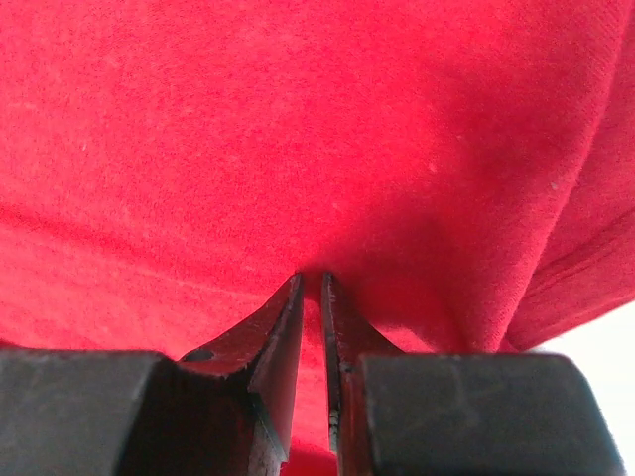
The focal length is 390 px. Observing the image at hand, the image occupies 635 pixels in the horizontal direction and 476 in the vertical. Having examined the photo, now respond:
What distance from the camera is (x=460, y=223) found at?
0.407 ft

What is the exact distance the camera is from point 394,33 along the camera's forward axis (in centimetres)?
9.7

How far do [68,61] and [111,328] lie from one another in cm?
12.2

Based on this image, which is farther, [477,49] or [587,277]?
[587,277]

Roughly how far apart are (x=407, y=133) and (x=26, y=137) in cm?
12.4

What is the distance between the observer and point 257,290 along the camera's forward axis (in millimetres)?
154

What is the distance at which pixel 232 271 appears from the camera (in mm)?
149

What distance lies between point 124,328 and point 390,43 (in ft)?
0.550

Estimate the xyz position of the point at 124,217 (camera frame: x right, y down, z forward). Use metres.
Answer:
(-0.073, -0.007, 0.142)

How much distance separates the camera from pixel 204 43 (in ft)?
0.343

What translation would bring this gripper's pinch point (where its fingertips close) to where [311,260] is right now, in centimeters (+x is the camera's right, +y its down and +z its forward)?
(0.0, -1.0, -0.7)

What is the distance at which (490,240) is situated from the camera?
12.5cm

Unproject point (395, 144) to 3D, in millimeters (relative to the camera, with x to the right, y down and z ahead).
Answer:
(21, -27, 114)

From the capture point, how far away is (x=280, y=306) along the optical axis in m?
0.110

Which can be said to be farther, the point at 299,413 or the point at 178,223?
the point at 299,413

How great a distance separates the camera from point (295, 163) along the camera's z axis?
0.122 meters

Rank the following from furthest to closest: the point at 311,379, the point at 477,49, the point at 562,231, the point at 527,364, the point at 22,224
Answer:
the point at 311,379 > the point at 22,224 > the point at 562,231 > the point at 477,49 > the point at 527,364

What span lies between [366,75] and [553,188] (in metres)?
0.063

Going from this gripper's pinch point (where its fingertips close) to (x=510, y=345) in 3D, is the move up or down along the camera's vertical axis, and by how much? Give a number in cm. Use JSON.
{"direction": "down", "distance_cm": 2.5}

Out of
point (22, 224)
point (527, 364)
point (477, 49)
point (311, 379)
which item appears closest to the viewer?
point (527, 364)

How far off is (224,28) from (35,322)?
0.173 meters

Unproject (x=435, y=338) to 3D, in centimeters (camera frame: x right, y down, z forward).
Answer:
(4.3, 4.0, 15.2)

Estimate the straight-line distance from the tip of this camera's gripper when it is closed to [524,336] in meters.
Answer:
0.085

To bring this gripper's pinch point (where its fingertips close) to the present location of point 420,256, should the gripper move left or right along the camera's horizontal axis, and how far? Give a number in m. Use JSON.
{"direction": "right", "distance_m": 0.038}

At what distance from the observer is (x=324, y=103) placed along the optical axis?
0.111 metres

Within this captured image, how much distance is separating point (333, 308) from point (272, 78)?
2.61 inches

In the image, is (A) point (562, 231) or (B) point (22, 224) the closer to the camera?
(A) point (562, 231)
